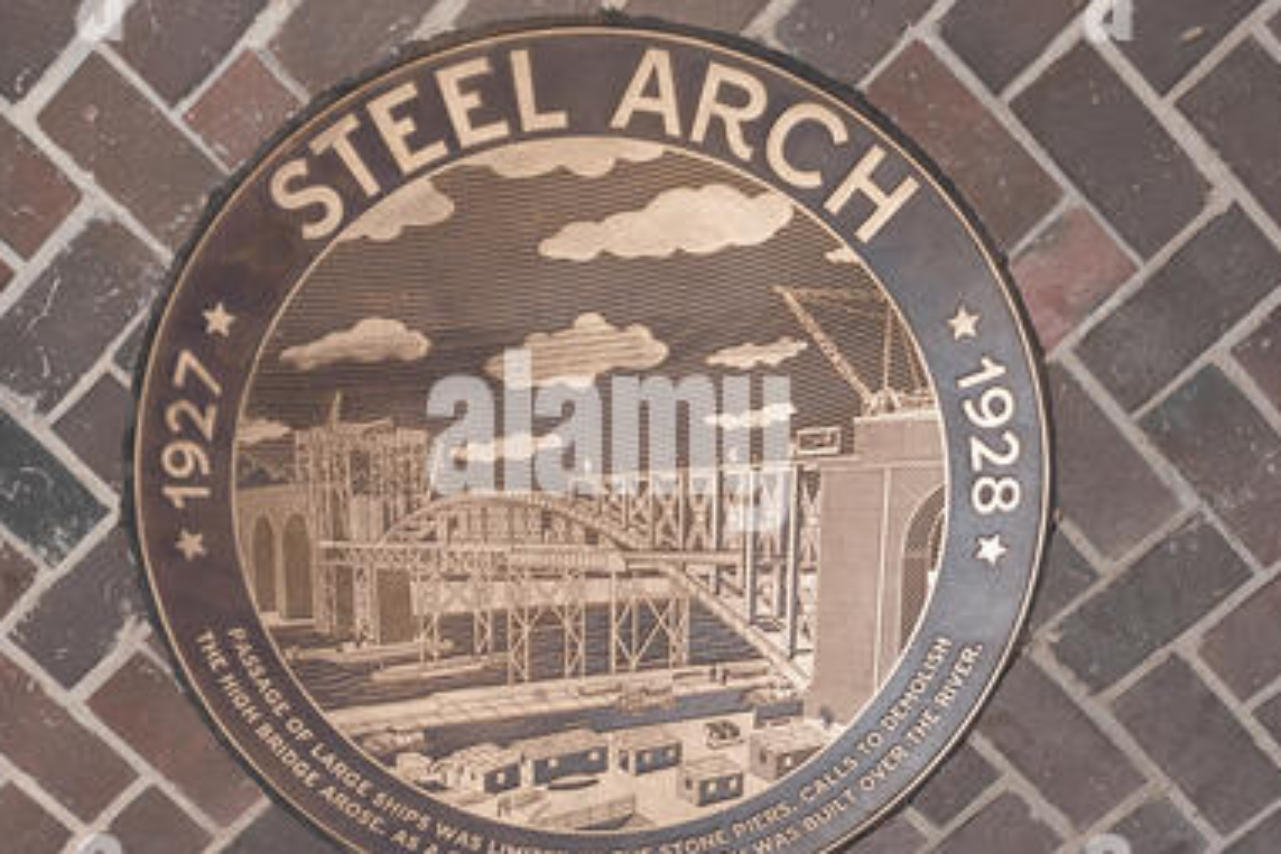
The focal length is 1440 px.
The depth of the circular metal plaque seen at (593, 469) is 134 centimeters.
